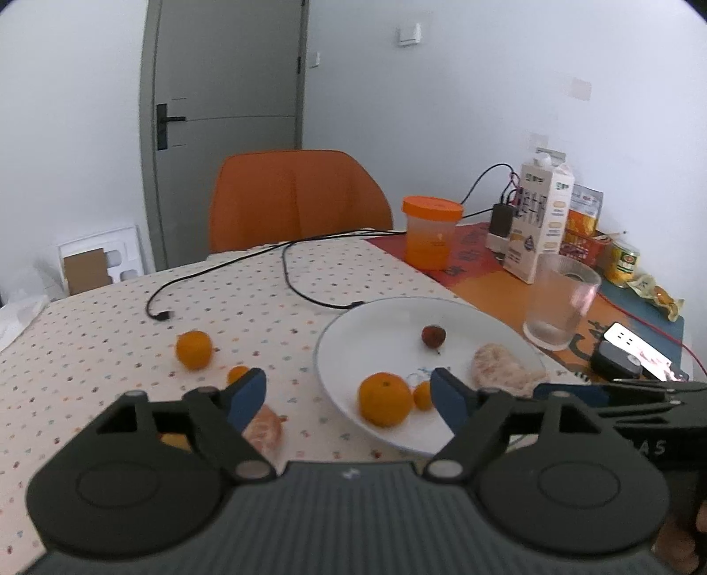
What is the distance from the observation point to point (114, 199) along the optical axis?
126.0 centimetres

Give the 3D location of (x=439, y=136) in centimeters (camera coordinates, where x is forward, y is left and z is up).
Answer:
(96.0, -29.7, 52.0)

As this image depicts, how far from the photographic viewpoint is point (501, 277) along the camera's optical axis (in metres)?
0.527

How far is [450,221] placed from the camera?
1.623ft

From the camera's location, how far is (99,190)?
119.3 centimetres

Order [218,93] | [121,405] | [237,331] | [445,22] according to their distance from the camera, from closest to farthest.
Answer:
1. [121,405]
2. [237,331]
3. [445,22]
4. [218,93]

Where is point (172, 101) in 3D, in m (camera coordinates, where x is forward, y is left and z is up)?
(1.210, 0.855, 0.933)

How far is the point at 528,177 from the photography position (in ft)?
1.523

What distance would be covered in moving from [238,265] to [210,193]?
4.147ft

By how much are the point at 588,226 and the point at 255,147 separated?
156.9 centimetres

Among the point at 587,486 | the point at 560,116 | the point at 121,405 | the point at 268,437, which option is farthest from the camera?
the point at 560,116

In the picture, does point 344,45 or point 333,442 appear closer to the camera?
point 333,442

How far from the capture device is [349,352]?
0.982 ft

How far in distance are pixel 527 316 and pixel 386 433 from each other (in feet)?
0.830

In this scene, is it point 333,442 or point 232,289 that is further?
point 232,289

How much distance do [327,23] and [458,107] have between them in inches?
37.96

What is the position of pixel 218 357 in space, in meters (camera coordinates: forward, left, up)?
(0.312, 0.133, -0.063)

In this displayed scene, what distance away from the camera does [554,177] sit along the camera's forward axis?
1.367 feet

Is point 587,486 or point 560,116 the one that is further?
point 560,116

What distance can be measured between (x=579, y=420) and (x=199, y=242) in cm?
180.3

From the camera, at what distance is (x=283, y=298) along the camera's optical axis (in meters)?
0.421

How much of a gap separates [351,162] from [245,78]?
1.068 metres

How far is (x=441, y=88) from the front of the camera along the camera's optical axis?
88.7cm
